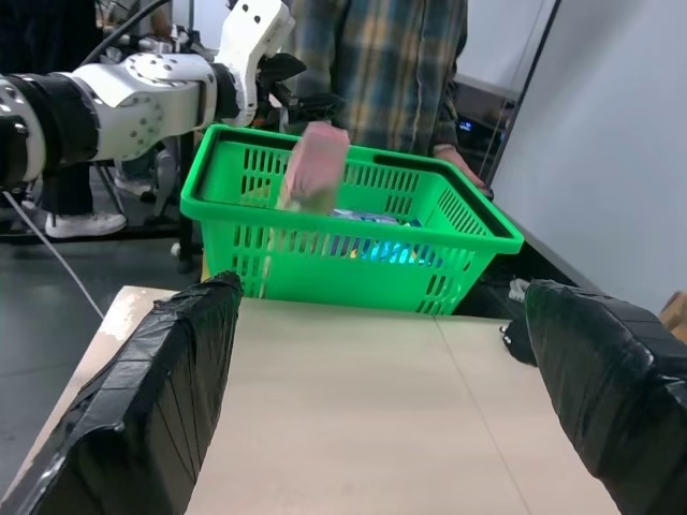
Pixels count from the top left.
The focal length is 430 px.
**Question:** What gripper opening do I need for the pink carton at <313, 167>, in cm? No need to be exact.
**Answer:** 6 cm.

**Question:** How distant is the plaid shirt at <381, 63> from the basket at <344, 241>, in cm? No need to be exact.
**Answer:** 45 cm.

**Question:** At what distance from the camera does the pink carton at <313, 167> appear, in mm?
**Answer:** 470 mm.

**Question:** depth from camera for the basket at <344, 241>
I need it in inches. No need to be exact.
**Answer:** 20 in.

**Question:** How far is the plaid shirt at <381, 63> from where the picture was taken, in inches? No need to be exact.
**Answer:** 31 in.

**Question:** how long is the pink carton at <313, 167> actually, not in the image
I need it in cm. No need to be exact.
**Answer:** 10 cm.

